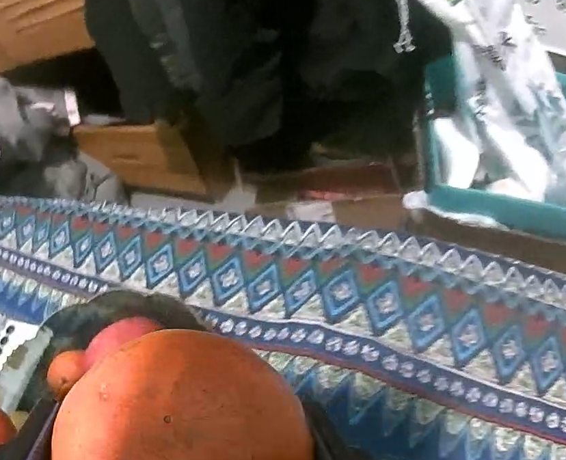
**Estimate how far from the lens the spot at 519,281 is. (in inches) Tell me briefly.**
The camera is separated from the spot at 519,281 by 11.7 in.

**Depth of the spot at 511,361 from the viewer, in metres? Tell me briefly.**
The depth of the spot at 511,361 is 0.275 m.

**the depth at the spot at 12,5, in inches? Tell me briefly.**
The distance between the lens and the spot at 12,5 is 24.4 in.

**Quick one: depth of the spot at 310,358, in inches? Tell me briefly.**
The camera is separated from the spot at 310,358 by 11.3 in.

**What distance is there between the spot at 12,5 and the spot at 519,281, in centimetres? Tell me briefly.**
The spot at 12,5 and the spot at 519,281 are 90.0 cm apart.

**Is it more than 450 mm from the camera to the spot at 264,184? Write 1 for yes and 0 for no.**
1

